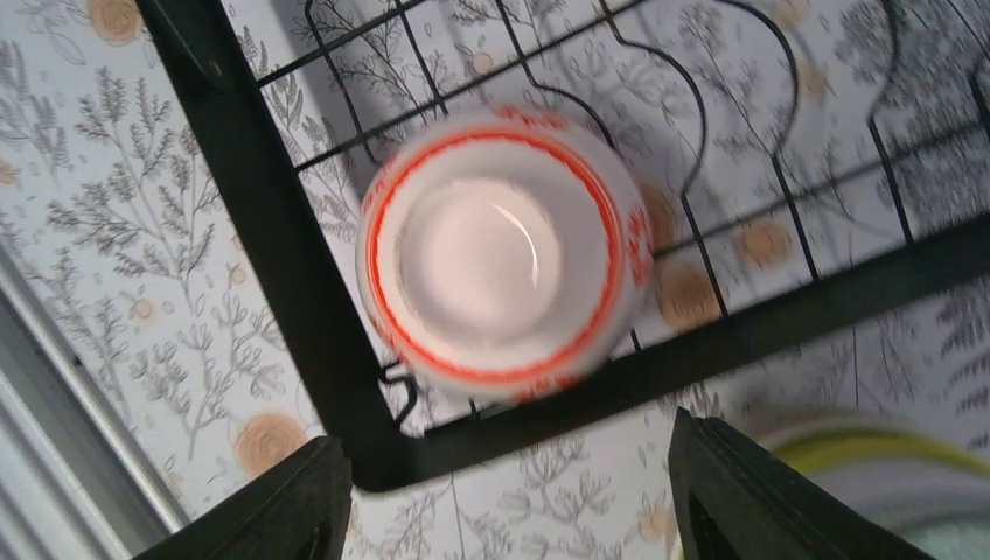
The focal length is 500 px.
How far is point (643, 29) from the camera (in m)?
0.207
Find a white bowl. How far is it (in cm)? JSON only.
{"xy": [503, 259], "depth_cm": 14.2}
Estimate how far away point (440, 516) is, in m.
0.244
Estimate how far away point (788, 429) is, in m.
0.219
